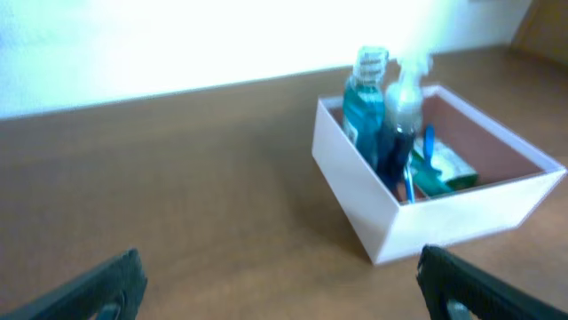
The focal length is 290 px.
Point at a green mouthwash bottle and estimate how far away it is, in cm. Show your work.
Pixel: (364, 101)
Endpoints: (344, 104), (384, 108)
Apparent span = √((384 - 344)² + (108 - 104)²) = 40 px
True span ≈ 4.5 cm
Depth = focal length · true span / apparent span = 290 · 4.5 / 40 = 32.6 cm
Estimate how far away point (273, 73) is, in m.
0.647
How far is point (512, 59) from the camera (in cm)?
76.5
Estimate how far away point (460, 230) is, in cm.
30.3
